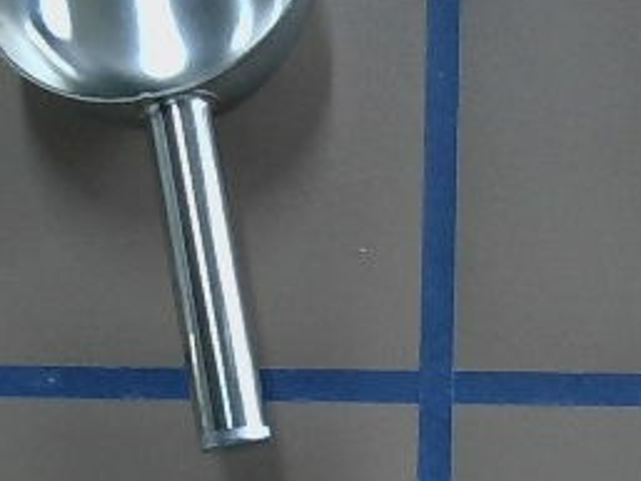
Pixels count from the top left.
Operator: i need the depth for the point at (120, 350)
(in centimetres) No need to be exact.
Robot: Around 36 centimetres
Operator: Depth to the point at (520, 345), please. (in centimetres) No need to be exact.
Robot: Around 34 centimetres
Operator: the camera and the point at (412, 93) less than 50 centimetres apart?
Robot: Yes
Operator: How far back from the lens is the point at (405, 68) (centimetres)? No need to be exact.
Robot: Around 36 centimetres
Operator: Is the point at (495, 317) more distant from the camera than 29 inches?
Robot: No
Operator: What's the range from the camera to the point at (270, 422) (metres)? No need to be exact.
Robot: Around 0.35 metres
